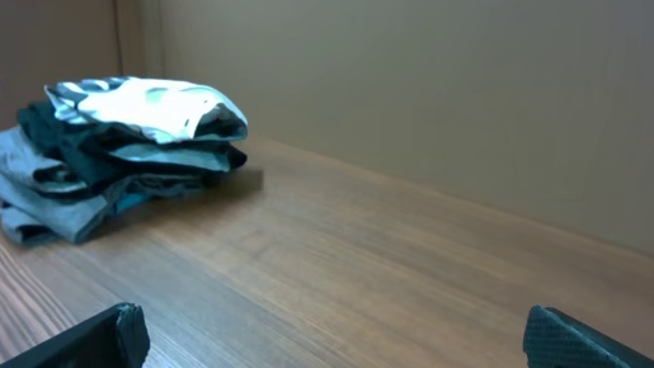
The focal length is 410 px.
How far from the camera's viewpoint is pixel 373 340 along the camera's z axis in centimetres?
36.4

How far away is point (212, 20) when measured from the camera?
2.824 ft

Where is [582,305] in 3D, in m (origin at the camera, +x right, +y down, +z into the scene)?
(0.265, 0.126, 0.421)

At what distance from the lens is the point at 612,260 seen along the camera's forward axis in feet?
1.639

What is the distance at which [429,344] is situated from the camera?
36.2cm

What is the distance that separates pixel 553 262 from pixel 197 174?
48.0 centimetres

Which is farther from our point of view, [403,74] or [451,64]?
[403,74]

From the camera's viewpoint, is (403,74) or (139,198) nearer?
(139,198)

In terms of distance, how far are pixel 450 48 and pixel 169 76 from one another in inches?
27.83

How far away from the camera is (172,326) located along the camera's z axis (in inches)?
14.48

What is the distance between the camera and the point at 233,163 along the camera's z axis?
64.3cm

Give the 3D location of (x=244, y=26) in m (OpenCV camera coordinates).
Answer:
(-0.164, -0.314, 0.812)

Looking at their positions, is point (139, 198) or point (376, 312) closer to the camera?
point (376, 312)

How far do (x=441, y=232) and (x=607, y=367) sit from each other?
48.8 centimetres

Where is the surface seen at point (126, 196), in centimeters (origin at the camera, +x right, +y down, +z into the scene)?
(-26.4, 1.6, 54.6)

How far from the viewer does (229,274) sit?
1.447 feet

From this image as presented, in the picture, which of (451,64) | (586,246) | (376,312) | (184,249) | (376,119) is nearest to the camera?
(376,312)

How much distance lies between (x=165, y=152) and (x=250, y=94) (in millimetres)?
358

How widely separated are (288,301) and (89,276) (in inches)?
8.21

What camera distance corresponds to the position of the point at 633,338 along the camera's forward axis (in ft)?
1.246

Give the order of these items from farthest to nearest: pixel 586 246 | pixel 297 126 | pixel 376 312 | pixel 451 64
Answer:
pixel 297 126 > pixel 451 64 > pixel 586 246 > pixel 376 312

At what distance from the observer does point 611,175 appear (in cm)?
51.8

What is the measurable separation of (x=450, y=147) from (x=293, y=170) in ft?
0.869
